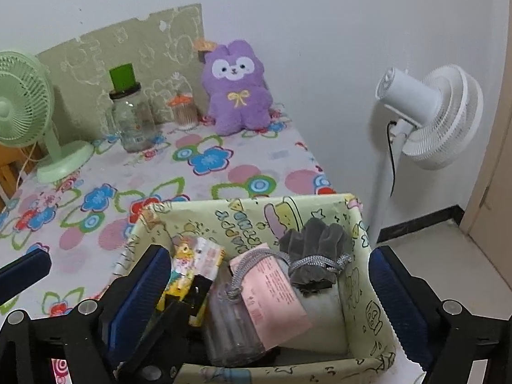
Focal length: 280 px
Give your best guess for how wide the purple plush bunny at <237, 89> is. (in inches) 5.1 in
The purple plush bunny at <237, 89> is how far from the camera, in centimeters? 55.5 cm
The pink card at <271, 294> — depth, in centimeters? 20.2 cm
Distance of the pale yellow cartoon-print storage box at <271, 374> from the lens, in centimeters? 12.2 cm
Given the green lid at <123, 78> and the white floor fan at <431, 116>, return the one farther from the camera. the white floor fan
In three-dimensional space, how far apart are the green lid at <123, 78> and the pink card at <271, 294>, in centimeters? 49.8 cm
